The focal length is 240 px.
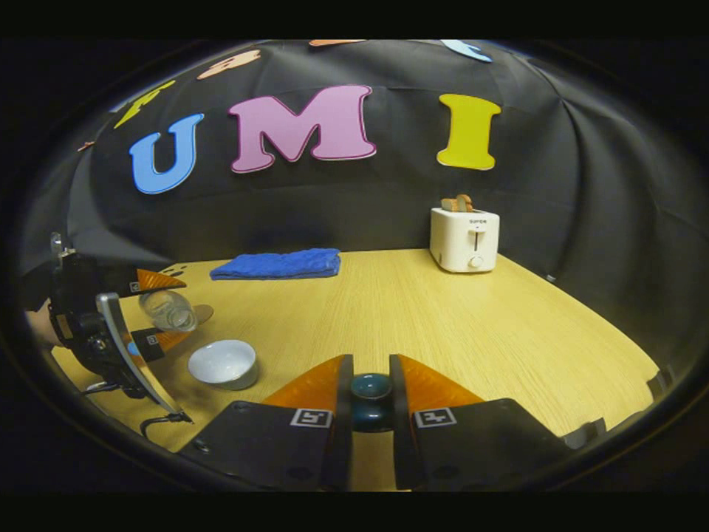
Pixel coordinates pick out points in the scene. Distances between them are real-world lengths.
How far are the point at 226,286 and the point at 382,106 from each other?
25.74 inches

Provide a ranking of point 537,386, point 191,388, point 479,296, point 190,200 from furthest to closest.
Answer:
point 190,200
point 479,296
point 191,388
point 537,386

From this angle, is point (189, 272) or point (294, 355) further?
point (189, 272)

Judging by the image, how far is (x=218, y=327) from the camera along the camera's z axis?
355 mm

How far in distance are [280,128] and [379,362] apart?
0.639 metres

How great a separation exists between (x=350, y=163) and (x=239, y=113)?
1.247 feet

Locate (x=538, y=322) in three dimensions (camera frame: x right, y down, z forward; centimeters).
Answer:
(29.6, 10.3, 28.6)

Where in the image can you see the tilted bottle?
(165, 309)

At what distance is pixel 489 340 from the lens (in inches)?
10.72

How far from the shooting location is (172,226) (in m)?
0.616

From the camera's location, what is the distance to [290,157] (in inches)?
21.47

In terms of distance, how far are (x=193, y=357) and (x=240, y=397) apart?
0.076 metres

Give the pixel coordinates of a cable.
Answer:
(167, 418)

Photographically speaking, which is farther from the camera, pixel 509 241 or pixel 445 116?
pixel 509 241

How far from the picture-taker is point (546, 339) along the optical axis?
24.3cm

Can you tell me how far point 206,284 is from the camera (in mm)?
536

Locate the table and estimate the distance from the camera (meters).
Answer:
[487,325], 0.309 meters

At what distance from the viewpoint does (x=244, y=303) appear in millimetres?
444

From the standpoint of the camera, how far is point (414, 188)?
59.6 cm

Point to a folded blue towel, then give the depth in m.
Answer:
(280,263), 0.604 m

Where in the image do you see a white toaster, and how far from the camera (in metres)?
[464,238], 0.459 metres

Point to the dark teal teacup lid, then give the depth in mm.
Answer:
[371,403], 98 mm

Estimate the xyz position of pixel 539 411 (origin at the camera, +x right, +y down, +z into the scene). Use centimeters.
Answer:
(18.4, 16.8, 13.7)
